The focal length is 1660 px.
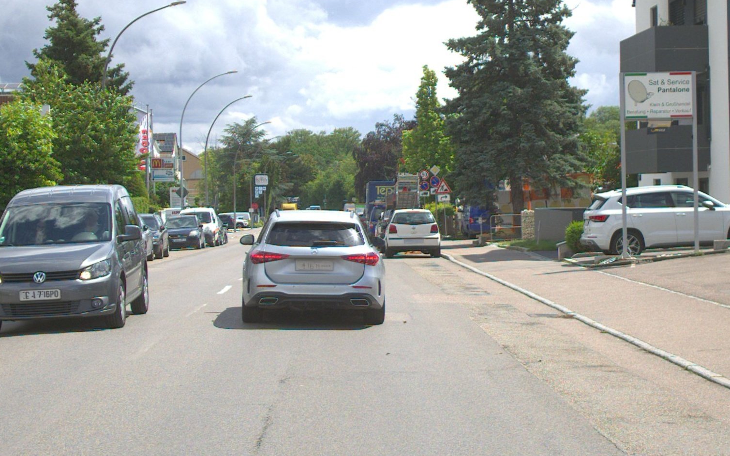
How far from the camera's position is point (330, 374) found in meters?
15.0

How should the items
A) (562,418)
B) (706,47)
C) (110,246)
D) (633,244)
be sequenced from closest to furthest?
(562,418) → (110,246) → (633,244) → (706,47)

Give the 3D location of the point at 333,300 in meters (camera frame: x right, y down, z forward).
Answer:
(-0.38, 0.86, 19.72)

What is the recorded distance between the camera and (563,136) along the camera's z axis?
63.9 metres

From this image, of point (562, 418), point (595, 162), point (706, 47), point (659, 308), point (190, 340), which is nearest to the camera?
point (562, 418)

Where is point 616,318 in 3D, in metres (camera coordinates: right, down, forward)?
(3.34, 1.19, 22.06)

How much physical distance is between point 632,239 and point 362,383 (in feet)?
77.7

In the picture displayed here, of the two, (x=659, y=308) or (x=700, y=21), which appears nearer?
(x=659, y=308)

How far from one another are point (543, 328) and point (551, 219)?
39.8m

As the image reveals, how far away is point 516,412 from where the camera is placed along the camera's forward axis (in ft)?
40.4

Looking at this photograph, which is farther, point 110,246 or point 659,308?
point 659,308

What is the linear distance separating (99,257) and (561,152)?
151 ft

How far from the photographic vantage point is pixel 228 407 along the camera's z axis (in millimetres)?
12485

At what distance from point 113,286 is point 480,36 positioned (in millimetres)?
47448

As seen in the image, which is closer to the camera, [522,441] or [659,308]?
[522,441]

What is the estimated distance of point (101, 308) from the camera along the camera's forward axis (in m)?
20.0

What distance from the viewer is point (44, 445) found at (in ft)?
34.4

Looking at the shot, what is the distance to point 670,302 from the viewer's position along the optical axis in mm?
24204

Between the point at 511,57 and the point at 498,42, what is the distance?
1.51m

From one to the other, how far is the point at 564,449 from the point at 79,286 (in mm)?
10675

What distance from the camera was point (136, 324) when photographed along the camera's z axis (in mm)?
20903

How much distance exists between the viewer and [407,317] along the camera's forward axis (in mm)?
22488

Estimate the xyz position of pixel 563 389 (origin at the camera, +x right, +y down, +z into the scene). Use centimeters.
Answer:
(165, 134, 1378)
